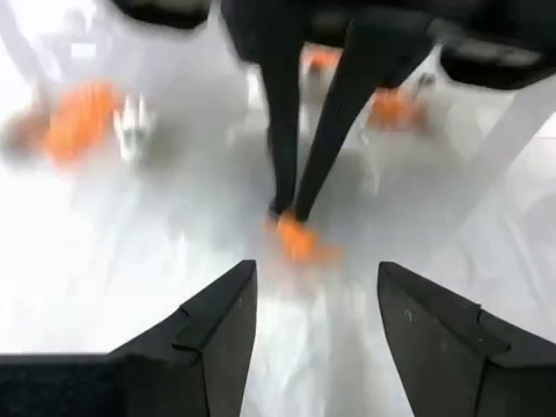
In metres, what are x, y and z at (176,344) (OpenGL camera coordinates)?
(-0.016, -0.022, -0.061)

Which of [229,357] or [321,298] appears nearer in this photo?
[229,357]

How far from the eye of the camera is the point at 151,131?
0.531 feet

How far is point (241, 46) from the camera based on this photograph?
12.9 centimetres

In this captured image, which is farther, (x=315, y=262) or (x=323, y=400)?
(x=315, y=262)

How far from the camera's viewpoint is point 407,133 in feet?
0.63

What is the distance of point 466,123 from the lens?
20.2cm

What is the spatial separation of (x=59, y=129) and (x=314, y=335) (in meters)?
0.14

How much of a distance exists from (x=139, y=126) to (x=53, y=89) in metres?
0.06

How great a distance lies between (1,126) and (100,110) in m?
0.04

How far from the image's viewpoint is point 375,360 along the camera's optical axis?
121 mm

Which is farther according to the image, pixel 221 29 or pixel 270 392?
pixel 221 29

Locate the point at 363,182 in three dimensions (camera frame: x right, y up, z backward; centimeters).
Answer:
(3.8, 1.2, -16.8)

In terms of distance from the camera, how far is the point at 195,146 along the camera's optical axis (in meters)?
0.17

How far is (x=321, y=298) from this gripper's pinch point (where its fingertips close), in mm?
26

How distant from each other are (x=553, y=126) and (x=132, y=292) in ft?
0.77

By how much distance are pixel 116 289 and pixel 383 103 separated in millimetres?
157

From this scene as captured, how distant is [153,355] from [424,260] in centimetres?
11.8

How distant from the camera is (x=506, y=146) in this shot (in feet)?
0.63

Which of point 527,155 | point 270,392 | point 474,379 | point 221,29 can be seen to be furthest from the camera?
point 221,29

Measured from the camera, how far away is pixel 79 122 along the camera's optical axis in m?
0.17

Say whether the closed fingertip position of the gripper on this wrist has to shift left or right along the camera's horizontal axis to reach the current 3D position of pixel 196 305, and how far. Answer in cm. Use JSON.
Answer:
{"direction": "left", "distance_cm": 2.9}

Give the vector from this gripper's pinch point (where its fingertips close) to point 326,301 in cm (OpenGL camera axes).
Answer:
(0.5, -1.3, -2.2)

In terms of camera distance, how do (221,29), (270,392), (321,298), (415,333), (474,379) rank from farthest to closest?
(221,29)
(321,298)
(270,392)
(415,333)
(474,379)

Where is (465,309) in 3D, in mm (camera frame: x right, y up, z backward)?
(37, -20, -73)

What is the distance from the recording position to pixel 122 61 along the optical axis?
203 mm

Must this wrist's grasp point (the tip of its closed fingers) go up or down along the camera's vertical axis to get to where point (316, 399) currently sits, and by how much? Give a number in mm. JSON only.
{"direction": "down", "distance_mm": 38}
